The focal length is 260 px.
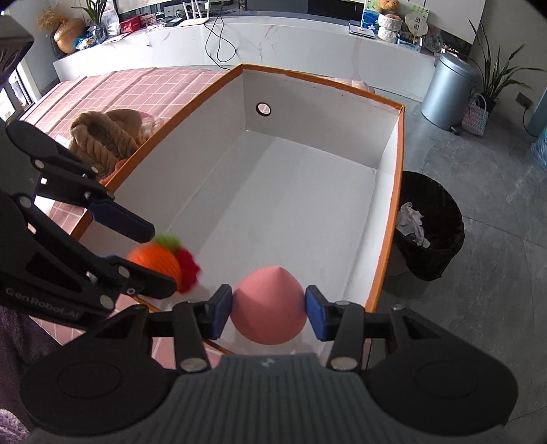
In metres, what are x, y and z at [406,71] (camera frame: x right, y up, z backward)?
(0.749, 0.876, -1.062)

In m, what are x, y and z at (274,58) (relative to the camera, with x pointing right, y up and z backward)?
(0.022, 0.996, -1.244)

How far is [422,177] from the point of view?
1.823 feet

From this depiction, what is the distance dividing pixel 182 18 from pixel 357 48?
115.0 centimetres

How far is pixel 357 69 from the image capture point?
116.3cm

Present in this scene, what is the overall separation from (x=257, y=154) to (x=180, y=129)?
133mm

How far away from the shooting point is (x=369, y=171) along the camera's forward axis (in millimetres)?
321

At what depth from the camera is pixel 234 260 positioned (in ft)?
0.858

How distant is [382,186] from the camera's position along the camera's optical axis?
0.243m

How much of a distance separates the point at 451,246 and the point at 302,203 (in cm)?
43.0

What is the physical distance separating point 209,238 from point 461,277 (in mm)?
807

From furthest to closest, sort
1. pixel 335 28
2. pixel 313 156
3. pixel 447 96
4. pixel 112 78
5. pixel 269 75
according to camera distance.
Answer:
pixel 335 28, pixel 447 96, pixel 112 78, pixel 313 156, pixel 269 75

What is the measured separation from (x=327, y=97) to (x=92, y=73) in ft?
7.537

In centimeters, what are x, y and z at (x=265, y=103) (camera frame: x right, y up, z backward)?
(-0.6, 17.0, -31.2)

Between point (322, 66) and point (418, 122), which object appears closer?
point (418, 122)

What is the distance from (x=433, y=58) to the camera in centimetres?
94.2

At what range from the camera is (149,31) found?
117.8 cm

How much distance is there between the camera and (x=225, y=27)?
1.112m

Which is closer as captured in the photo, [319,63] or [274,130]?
[274,130]

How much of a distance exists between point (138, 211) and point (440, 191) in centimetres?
63.8

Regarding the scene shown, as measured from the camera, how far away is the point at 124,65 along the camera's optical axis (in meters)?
1.400

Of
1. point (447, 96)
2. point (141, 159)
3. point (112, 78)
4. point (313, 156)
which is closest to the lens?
point (141, 159)

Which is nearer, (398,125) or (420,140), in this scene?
(398,125)
